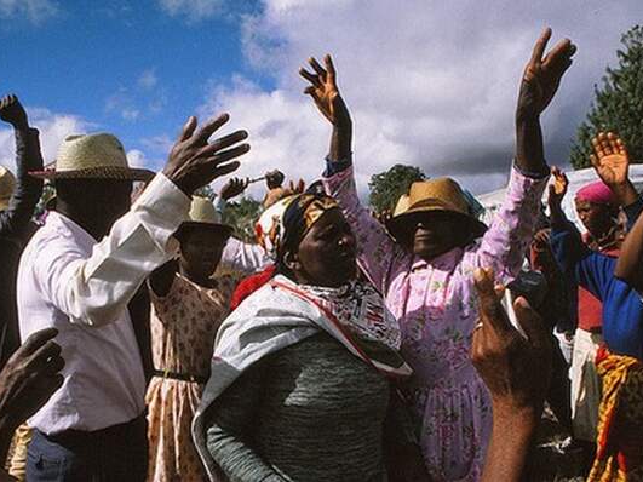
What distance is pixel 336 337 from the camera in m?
2.02

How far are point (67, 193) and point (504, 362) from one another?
5.62 ft

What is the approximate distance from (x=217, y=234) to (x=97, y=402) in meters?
1.71

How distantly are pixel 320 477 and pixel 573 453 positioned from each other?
3.90m

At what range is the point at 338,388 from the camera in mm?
1958

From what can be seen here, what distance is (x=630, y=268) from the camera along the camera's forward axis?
306cm

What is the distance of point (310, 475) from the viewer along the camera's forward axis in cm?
195

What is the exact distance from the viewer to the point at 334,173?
254cm

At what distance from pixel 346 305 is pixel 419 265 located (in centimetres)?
62

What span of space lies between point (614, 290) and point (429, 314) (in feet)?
4.96

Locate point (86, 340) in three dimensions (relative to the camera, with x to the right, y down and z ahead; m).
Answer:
(-0.78, 0.33, 2.05)

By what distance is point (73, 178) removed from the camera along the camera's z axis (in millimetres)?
2179

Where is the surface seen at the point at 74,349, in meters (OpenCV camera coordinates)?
(-0.81, 0.36, 2.03)

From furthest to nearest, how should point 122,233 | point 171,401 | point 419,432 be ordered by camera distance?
point 171,401
point 419,432
point 122,233

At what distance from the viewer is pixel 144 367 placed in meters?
2.36

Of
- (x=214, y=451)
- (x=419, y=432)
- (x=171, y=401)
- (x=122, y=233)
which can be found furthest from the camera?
(x=171, y=401)

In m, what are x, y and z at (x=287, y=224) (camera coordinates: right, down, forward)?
(-0.12, -0.06, 2.20)

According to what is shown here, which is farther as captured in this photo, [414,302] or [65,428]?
[414,302]

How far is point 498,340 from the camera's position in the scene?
1.03 meters

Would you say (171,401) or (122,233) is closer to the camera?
(122,233)

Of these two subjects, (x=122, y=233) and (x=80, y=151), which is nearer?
(x=122, y=233)

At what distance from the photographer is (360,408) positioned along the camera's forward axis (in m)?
1.99

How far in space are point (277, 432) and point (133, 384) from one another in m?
0.57
